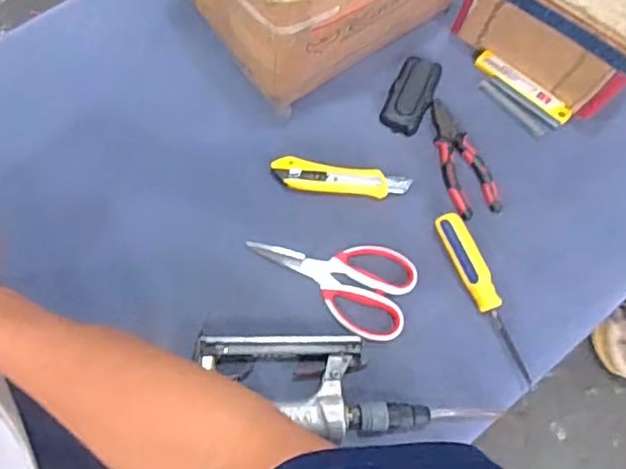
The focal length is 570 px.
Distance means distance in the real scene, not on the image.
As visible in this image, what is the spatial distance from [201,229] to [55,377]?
1.116 ft

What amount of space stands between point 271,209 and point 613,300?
40.9 centimetres

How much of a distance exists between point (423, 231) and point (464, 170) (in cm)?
9.7

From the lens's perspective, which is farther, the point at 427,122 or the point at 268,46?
the point at 427,122

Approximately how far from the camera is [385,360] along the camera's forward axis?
636mm

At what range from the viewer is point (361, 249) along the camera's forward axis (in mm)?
673

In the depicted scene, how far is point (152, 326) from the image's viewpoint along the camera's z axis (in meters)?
0.621

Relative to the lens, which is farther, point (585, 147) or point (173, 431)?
point (585, 147)

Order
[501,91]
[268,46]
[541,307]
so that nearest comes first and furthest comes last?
1. [268,46]
2. [541,307]
3. [501,91]

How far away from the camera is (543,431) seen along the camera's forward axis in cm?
138.3

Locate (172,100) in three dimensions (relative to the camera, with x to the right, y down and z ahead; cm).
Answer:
(-18.6, -17.8, 73.2)

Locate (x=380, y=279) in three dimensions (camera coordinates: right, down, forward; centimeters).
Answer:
(7.5, 5.0, 66.4)

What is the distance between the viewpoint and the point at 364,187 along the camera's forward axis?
695 millimetres

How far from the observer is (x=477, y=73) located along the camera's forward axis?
0.765 m

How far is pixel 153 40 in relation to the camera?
761 mm

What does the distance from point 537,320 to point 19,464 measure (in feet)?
1.801

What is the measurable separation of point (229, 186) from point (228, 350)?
0.198m

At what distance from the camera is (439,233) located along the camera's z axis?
67.8cm

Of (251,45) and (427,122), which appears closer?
(251,45)

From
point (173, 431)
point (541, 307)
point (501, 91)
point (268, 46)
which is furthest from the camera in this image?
point (501, 91)

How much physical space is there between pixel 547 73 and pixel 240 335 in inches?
19.89

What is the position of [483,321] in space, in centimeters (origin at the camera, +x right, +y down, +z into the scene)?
(18.4, 9.5, 66.3)

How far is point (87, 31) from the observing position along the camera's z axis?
766mm
